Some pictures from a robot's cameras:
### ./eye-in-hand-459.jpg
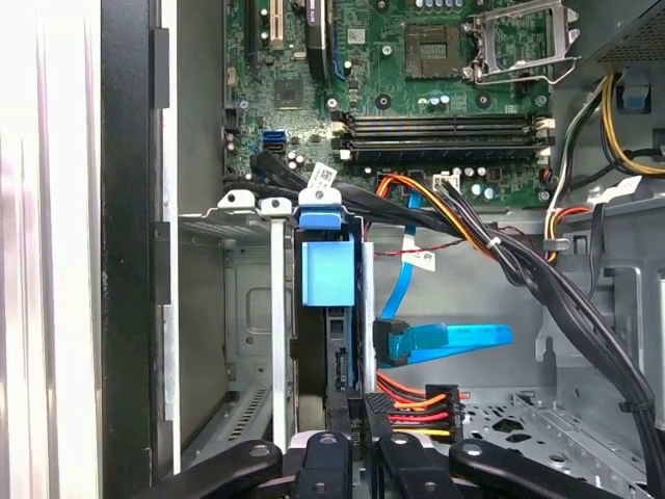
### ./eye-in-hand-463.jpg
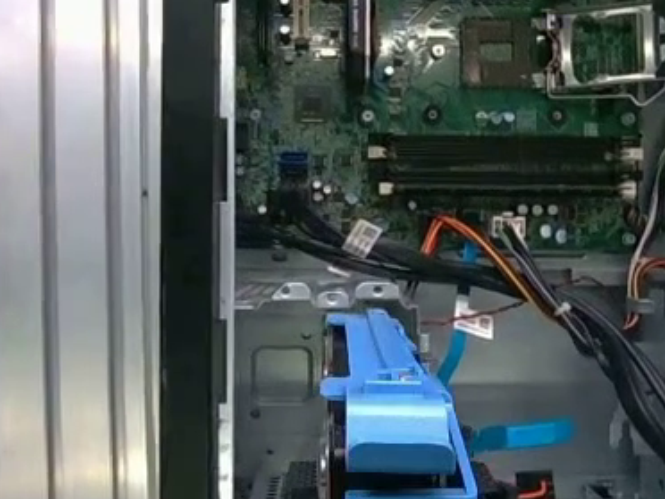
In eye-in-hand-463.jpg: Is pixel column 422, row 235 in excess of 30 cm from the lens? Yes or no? Yes
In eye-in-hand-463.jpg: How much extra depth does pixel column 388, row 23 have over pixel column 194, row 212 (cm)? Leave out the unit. 15.7
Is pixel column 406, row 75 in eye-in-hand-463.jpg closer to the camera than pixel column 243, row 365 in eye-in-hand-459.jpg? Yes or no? No
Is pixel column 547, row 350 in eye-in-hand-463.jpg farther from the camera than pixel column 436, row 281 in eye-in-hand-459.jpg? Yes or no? Yes
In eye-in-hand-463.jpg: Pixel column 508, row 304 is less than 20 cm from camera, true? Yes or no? No
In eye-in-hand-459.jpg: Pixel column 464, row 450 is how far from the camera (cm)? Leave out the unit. 10.7
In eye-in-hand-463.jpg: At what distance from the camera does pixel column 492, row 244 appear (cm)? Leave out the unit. 37.7
